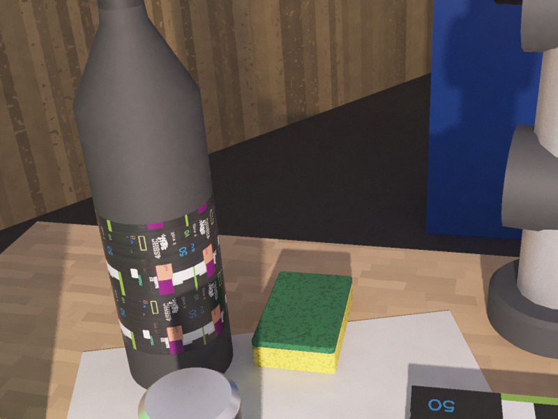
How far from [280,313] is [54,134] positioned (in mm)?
2380

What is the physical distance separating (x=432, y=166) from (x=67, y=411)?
1977 millimetres

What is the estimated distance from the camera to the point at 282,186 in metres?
2.932

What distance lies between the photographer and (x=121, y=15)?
44.7cm

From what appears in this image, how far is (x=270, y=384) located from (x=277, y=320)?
55 mm

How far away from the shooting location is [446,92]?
2248 mm

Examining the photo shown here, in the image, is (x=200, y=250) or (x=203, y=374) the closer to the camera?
(x=203, y=374)

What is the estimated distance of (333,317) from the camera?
588 millimetres

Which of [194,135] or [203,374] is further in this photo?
[194,135]

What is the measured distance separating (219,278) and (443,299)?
0.735ft

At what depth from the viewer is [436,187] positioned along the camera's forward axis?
94.95 inches

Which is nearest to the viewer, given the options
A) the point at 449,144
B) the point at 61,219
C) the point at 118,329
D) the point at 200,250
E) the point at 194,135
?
the point at 194,135

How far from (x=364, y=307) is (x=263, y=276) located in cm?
11.2

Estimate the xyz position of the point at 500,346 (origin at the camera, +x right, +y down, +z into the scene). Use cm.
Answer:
(18.4, 11.4, 58.3)

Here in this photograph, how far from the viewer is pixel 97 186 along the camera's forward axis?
486 mm

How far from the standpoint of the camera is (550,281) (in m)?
0.557

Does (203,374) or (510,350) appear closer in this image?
(203,374)

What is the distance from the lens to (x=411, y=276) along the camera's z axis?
68.3cm

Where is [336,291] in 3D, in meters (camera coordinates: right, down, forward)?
(0.051, 0.072, 0.620)

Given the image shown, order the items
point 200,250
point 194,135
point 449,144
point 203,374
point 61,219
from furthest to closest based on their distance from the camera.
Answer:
point 61,219, point 449,144, point 200,250, point 194,135, point 203,374

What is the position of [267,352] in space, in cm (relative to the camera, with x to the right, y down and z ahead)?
(-0.9, 11.6, 56.8)

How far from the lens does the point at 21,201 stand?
2777 millimetres

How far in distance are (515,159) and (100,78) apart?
30.5 cm
